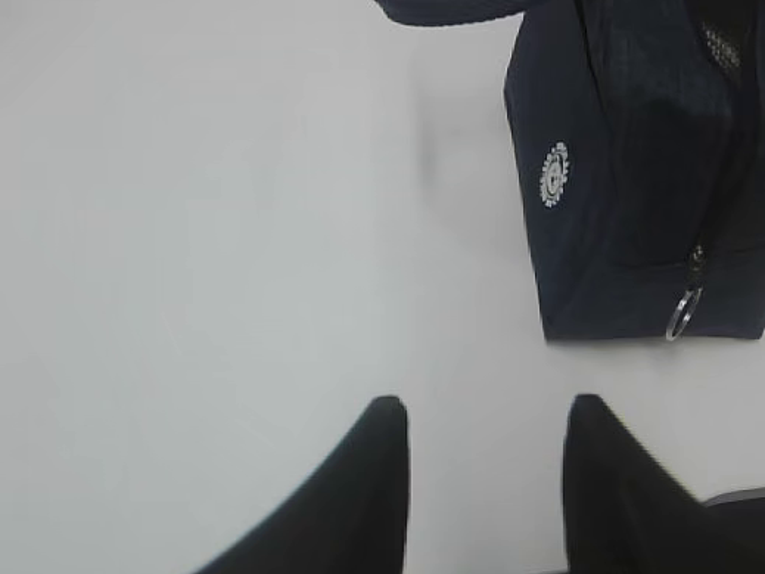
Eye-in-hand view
(1) If the image is revealed gradually from the bottom up, which of the handle strap near (x=407, y=6) or the white round logo near (x=554, y=176) appears first?
Solution: the white round logo
(2) After rotating the image 180 degrees, is the white round logo near (x=554, y=176) on the right or left of the handle strap near (x=407, y=6)?
Solution: left
(3) If a cursor moved straight across the picture from right to left, would it pass the white round logo near (x=554, y=176) before the handle strap near (x=407, y=6)?
Solution: yes
